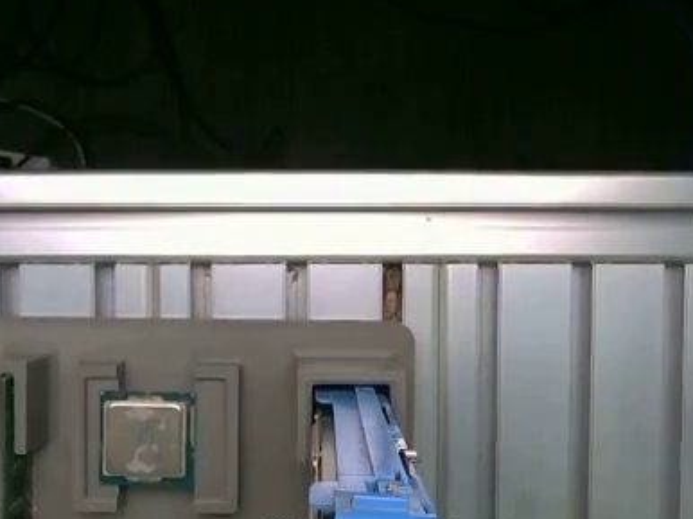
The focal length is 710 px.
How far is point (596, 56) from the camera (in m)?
1.127
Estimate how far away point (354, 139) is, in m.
1.122
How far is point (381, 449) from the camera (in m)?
0.184
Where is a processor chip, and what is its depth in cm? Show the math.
Location: (144, 426)
Edge pixels: (103, 439), (191, 439)
Span in pixels = 191 - 103 = 88 px
True span ≈ 3.4 cm
Distance = focal length × true span / span in pixels = 710 × 3.4 / 88 = 27.4 cm
